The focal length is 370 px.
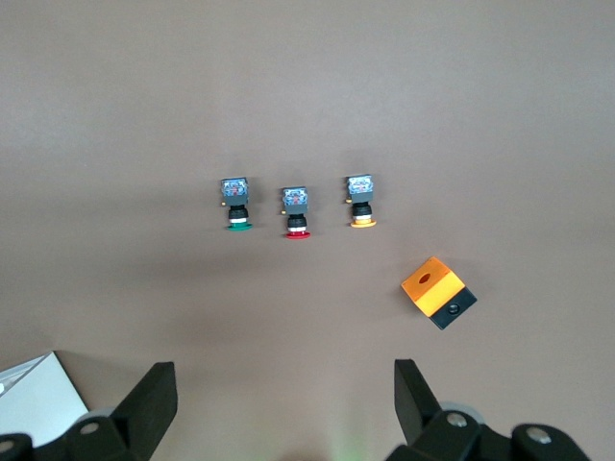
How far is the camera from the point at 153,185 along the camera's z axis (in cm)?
55.6

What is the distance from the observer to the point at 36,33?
0.501 meters

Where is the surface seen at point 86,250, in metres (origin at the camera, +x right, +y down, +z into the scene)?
(-0.348, 0.028, 0.573)

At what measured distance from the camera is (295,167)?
1.832 ft

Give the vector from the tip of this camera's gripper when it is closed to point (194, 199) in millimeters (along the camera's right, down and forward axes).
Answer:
(-164, -109, 400)

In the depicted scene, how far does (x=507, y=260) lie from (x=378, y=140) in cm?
29.3

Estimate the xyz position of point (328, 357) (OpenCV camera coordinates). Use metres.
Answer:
(0.031, 0.215, 0.635)

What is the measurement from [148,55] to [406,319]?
564 mm

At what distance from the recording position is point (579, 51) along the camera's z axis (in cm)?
53.4

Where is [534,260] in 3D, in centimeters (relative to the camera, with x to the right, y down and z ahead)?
(37.0, 4.7, 60.8)

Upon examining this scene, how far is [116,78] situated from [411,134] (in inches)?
16.96

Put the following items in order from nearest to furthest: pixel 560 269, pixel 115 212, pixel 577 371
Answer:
pixel 115 212, pixel 560 269, pixel 577 371

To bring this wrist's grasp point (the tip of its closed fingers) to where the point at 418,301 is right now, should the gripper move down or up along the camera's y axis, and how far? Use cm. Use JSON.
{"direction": "down", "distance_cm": 4.1}

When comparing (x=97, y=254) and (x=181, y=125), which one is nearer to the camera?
(x=181, y=125)

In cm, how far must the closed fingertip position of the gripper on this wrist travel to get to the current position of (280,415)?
56.4

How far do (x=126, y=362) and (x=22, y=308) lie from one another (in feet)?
0.598

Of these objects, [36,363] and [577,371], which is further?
[577,371]

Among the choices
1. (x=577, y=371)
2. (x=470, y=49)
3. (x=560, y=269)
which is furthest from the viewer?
(x=577, y=371)

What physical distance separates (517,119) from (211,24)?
18.25 inches

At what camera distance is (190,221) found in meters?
0.571

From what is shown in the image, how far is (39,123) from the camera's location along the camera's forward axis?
20.79 inches

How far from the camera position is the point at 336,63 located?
52.6 cm

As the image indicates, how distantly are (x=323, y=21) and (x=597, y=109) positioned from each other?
43.0cm

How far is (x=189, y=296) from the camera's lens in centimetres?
59.8

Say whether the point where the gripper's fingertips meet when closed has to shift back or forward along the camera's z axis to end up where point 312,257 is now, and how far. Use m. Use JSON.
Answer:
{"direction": "forward", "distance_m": 0.429}

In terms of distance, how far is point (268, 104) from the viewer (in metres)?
0.535
